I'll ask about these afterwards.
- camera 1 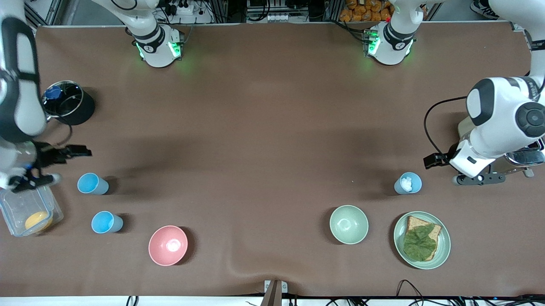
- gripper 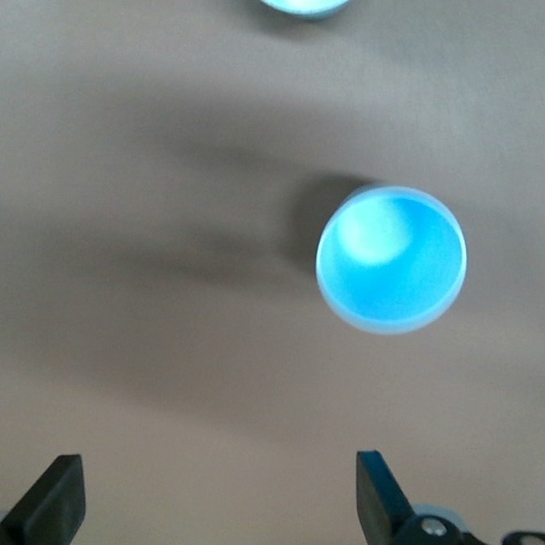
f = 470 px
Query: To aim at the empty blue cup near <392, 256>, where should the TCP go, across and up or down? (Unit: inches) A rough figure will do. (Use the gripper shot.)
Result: 4 inches right; 3 inches up
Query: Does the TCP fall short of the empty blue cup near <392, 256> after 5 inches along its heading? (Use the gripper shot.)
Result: yes
